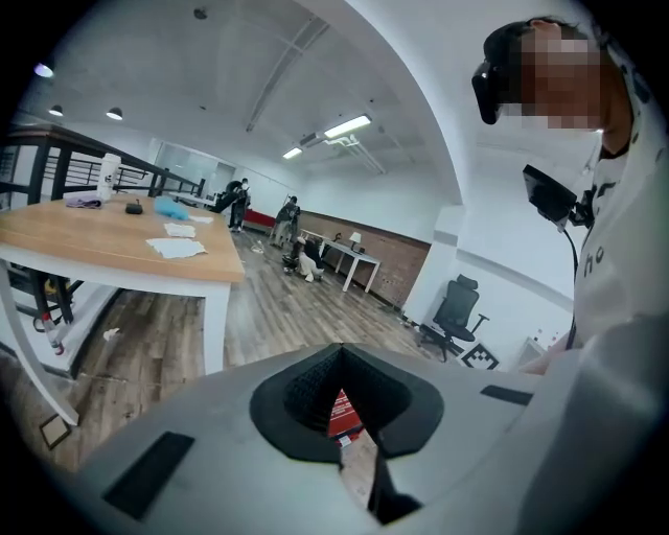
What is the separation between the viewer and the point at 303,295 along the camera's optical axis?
2144mm

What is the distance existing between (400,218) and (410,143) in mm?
1568

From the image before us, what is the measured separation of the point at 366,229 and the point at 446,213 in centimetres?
188.9

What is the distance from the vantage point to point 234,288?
61.54 inches

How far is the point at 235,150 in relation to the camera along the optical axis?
4.036m

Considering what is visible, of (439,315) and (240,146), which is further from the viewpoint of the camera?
(240,146)

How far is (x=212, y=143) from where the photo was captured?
350.7 cm

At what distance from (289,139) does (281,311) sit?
5.454 metres

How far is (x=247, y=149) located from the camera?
4234 mm

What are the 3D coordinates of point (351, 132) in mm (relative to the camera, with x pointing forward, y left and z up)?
(2644, -267, 2759)

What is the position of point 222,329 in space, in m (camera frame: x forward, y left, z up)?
(0.329, 0.293, -0.158)

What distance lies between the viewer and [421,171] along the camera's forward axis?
2788 mm

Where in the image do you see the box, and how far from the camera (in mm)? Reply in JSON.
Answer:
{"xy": [343, 410], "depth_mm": 308}

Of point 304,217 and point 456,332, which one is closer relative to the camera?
point 456,332

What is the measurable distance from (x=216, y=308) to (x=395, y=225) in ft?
10.838

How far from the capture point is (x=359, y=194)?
3924 mm

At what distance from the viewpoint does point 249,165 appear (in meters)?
4.473

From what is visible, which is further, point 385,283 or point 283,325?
point 385,283
